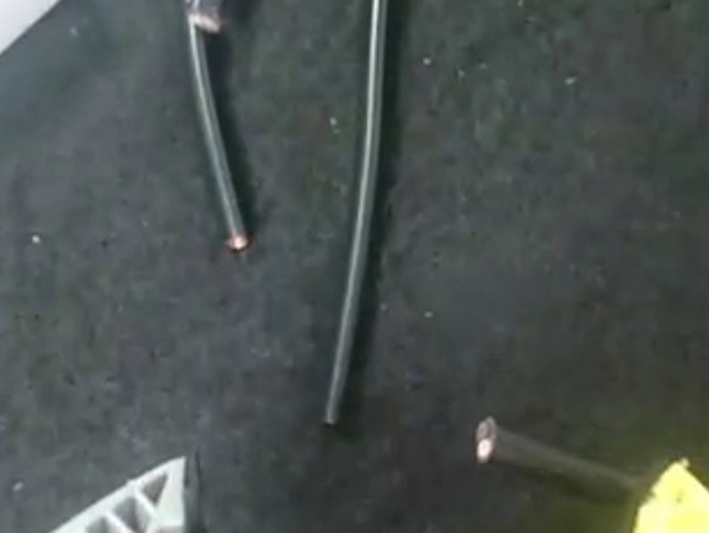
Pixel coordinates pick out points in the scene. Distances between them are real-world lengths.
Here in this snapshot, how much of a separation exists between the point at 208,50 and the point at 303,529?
70mm

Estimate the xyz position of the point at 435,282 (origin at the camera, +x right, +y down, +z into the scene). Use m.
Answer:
(0.011, 0.002, 0.149)

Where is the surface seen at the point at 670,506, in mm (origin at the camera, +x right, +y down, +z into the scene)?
(35, 27, 117)

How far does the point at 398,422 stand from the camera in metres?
0.14

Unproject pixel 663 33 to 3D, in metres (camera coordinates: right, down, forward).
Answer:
(0.043, -0.032, 0.154)

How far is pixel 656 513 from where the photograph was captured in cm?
11.7

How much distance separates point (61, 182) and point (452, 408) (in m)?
0.07

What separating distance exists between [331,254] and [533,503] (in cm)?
4.4

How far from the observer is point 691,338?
0.479 feet

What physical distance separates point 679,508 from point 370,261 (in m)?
0.05

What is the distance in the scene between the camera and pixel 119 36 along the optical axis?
6.19 inches

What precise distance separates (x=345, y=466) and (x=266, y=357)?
1.9cm

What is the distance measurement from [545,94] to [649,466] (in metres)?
0.05

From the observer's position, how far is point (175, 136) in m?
0.15

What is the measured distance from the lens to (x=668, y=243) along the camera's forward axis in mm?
148

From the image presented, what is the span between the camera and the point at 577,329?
0.15 metres

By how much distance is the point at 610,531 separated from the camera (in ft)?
0.47

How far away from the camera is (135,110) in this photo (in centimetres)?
15.5
